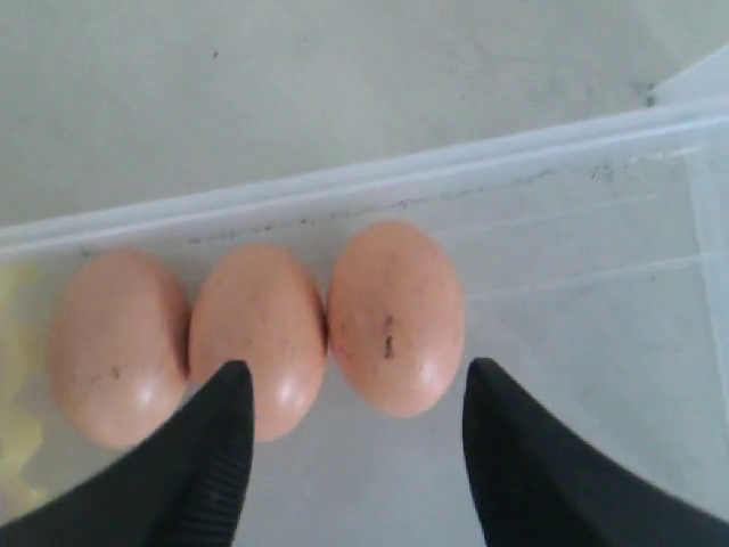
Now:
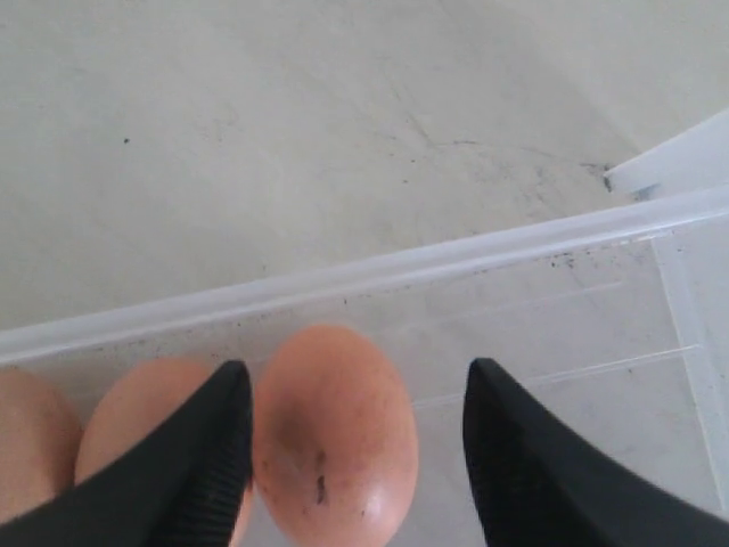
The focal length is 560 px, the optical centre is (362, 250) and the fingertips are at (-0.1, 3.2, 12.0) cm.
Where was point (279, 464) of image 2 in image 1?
[354, 326]
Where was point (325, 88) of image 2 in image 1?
[394, 11]
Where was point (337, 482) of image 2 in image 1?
[402, 342]
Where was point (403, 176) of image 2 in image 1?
[462, 92]
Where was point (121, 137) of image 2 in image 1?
[210, 50]
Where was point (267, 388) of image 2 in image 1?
[344, 264]
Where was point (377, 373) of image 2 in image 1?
[434, 261]
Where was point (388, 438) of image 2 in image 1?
[443, 313]
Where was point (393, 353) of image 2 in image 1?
[447, 250]
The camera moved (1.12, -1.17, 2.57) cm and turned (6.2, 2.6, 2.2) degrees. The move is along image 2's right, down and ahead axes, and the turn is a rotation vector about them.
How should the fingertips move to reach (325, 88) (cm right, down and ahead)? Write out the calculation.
In image 1: (394, 11)
Lens distortion: small
Corrected for the turn = (394, 11) rotated by (-6.2, -2.6, -2.2) degrees = (360, 79)
Shift in x = 360 - 325 = 35 px
Pixels from centre = 360 - 362 = -2 px
Depth = (focal length * move right - pixels from centre * move ahead) / shift = (560 * 1.12 - (-2) * 2.57) / 35 = (627.2 - (-5.14)) / 35 = 632.34 / 35 = 18.1 cm
Right of the camera = (x - centre x) * depth / focal length = (325 - 362) * 18.1 / 560 = -1.2 cm
Down from the camera = (y - centre y) * depth / focal length = (88 - 250) * 18.1 / 560 = -5.2 cm
Offset = (right, down, depth) - fingertips = (-1.2, -5.2, 18.1) - (-0.1, 3.2, 12.0) = (-1.1, -8.4, 6.1) cm
If I closed now, would that point be between the fingertips? no
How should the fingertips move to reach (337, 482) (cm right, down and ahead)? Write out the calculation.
In image 1: (402, 342)
Lens distortion: small
Corrected for the turn = (402, 342) rotated by (-6.2, -2.6, -2.2) degrees = (382, 404)
Shift in y = 404 - 482 = -78 px
Pixels from centre = 404 - 250 = 154 px
Depth = (focal length * move down - pixels from centre * move ahead) / shift = (560 * (-1.17) - 154 * 2.57) / (-78) = (-655.2 - 395.78) / (-78) = -1050.98 / (-78) = 13.5 cm
Right of the camera = (x - centre x) * depth / focal length = (337 - 362) * 13.5 / 560 = -0.6 cm
Down from the camera = (y - centre y) * depth / focal length = (482 - 250) * 13.5 / 560 = 5.6 cm
Offset = (right, down, depth) - fingertips = (-0.6, 5.6, 13.5) - (-0.1, 3.2, 12.0) = (-0.5, 2.4, 1.5) cm
If I closed now, would that point be between the fingertips? no
